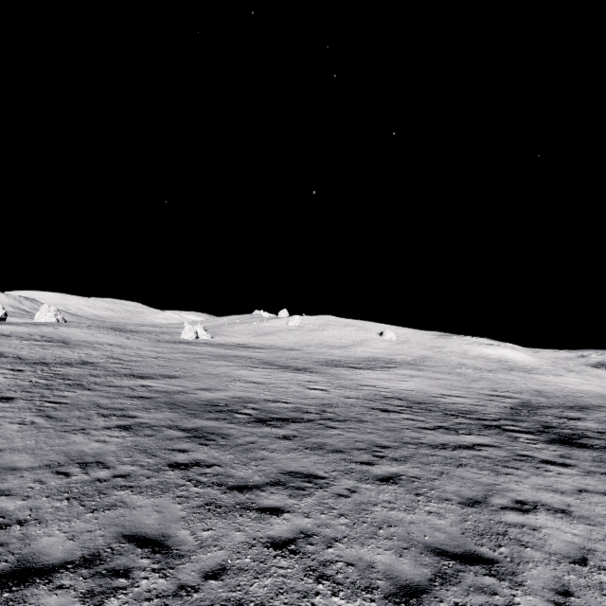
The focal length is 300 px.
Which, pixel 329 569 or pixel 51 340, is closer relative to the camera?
pixel 329 569

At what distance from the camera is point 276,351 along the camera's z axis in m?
49.9

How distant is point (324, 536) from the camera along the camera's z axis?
5.93 m

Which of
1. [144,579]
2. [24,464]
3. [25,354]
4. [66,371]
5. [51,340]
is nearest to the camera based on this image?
[144,579]

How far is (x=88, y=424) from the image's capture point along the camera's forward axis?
10797mm

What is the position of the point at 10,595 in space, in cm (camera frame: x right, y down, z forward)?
(-396, 396, 411)

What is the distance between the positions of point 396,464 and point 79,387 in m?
16.2

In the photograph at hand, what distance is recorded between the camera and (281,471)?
8570 millimetres

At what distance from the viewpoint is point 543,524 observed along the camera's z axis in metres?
7.09

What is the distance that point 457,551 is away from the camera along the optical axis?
19.2 ft

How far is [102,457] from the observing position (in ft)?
27.4

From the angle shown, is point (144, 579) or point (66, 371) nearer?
point (144, 579)

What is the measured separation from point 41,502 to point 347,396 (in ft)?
55.9

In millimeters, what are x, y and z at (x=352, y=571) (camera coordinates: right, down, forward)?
(836, 4513, 5094)

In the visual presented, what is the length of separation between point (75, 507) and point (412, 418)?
14.8m

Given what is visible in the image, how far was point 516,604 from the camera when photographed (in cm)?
473

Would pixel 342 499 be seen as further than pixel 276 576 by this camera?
Yes

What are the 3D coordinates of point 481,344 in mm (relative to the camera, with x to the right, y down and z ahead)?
(40461, 9337, 68688)

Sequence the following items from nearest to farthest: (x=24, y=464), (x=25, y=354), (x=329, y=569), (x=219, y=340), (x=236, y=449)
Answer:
(x=329, y=569), (x=24, y=464), (x=236, y=449), (x=25, y=354), (x=219, y=340)

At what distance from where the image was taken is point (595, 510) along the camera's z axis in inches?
313

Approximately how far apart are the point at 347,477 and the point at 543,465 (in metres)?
7.91

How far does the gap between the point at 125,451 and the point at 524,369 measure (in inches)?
2448

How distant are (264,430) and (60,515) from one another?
699 cm
